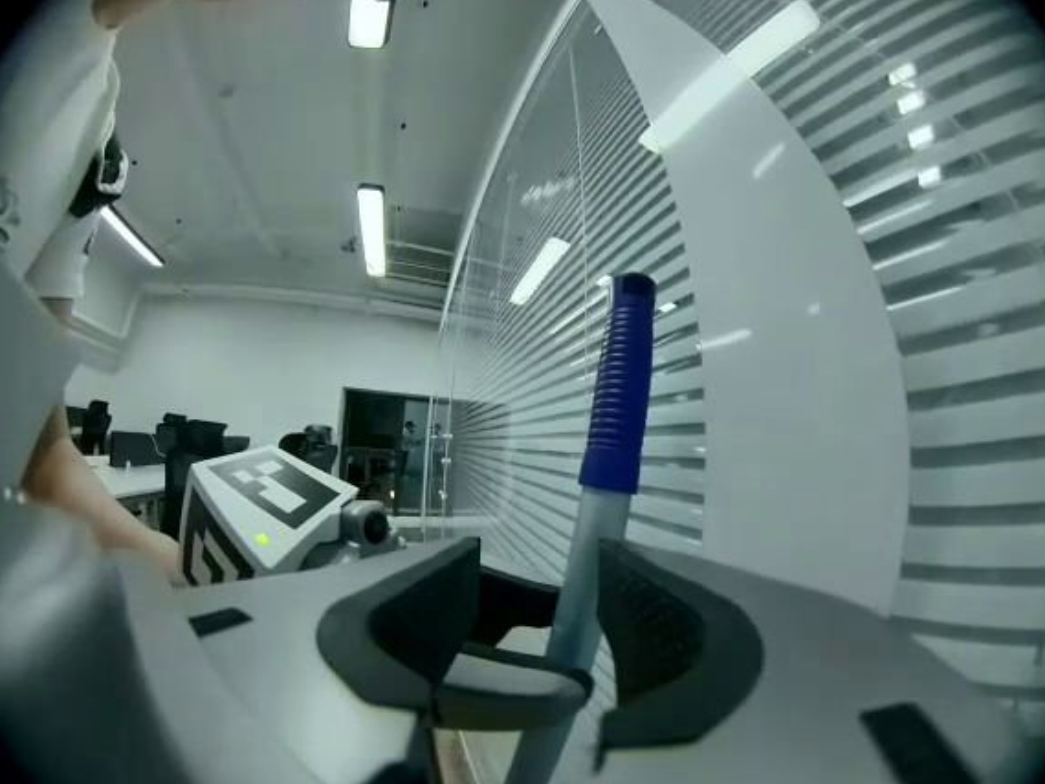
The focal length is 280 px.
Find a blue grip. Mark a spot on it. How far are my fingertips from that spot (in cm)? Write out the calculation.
Where the fingertips would meet: at (514, 535), depth ~ 10.7 cm
Blue grip: at (626, 358), depth ~ 14.1 cm
Ahead = object depth - fingertip depth = 14.1 - 10.7 = 3.4 cm
Right of the fingertips ~ 5.7 cm
Down from the fingertips ~ -7.8 cm
Total distance = sqrt(ahead**2 + right**2 + down**2) = sqrt(3.4**2 + 5.7**2 + (-7.8)**2) = 10.2 cm
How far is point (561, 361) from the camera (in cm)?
36.8
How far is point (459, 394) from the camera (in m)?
1.182
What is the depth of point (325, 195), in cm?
218.6
